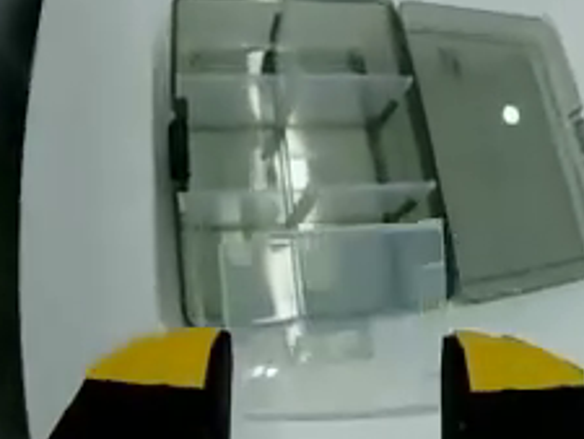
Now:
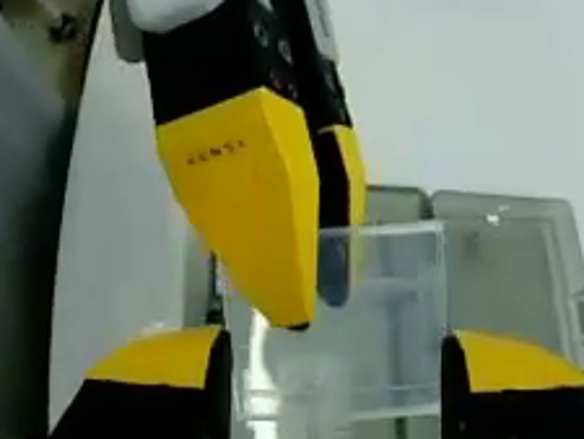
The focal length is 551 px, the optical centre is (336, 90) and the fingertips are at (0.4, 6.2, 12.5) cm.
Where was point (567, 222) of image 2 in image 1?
[550, 40]
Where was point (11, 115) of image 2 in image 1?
out of view
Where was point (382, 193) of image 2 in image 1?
[344, 2]
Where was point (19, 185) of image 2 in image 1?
out of view
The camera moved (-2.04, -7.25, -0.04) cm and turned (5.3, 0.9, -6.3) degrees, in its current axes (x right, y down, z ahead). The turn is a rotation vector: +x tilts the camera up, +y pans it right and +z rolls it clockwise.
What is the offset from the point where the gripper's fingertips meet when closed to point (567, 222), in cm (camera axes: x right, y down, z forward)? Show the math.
Match in image 1: (550, 40)
Lens distortion: too large to triangulate
Depth ≈ 33.6 cm
Right of the camera ≈ 15.3 cm
Down from the camera ≈ 8.7 cm
From the fingertips = (right, down, depth) − fingertips = (15.3, 8.7, 33.6) − (0.4, 6.2, 12.5) = (14.9, 2.5, 21.1) cm
Would the fingertips close on that exact spot? no
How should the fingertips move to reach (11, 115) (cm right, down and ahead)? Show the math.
Match in image 1: out of view, so can't triangulate
Depth ≈ 25.3 cm
Right of the camera ≈ -17.0 cm
Down from the camera ≈ 1.3 cm
From the fingertips = (right, down, depth) − fingertips = (-17.0, 1.3, 25.3) − (0.4, 6.2, 12.5) = (-17.4, -4.9, 12.8) cm
Would the fingertips close on that exact spot? no
